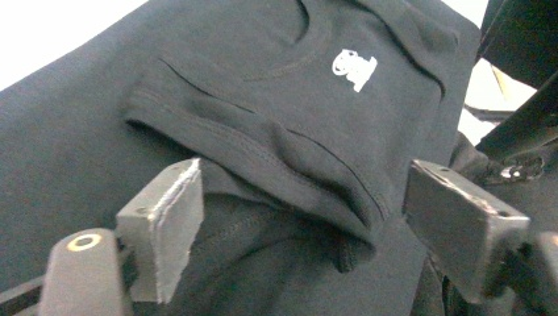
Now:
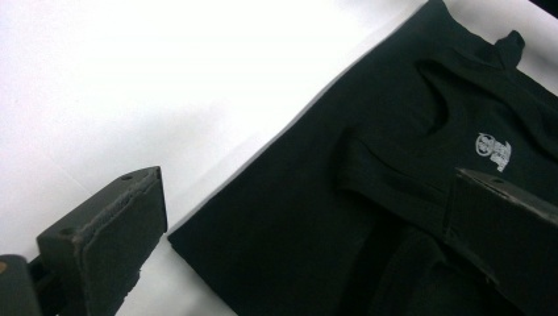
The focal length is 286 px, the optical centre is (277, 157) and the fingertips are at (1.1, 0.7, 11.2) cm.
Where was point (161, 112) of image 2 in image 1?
out of view
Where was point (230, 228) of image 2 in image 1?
out of view
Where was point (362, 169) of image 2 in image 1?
[152, 93]
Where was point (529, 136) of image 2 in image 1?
[403, 51]
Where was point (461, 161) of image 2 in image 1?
[310, 82]
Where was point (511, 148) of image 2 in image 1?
[376, 64]
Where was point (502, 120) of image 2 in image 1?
[371, 34]
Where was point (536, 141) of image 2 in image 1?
[409, 56]
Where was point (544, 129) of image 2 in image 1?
[422, 42]
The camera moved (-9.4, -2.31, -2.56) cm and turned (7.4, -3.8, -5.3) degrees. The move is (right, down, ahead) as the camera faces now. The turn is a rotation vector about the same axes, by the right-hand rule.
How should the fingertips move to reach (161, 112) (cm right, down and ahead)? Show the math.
In image 1: out of view, so can't triangulate
Depth by eye ≈ 16.4 cm
Right of the camera = (x - centre x) * depth / focal length = (161 - 277) * 16.4 / 286 = -6.7 cm
Down from the camera = (y - centre y) * depth / focal length = (112 - 157) * 16.4 / 286 = -2.6 cm
Offset = (right, down, depth) - fingertips = (-6.7, -2.6, 16.4) - (1.1, 0.7, 11.2) = (-7.8, -3.3, 5.2) cm
Between the fingers? no
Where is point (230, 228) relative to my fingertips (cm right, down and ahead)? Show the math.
In image 1: out of view, so can't triangulate
Depth by eye ≈ 14.2 cm
Right of the camera = (x - centre x) * depth / focal length = (230 - 277) * 14.2 / 286 = -2.3 cm
Down from the camera = (y - centre y) * depth / focal length = (228 - 157) * 14.2 / 286 = 3.5 cm
Offset = (right, down, depth) - fingertips = (-2.3, 3.5, 14.2) - (1.1, 0.7, 11.2) = (-3.4, 2.8, 3.0) cm
Between the fingers? no
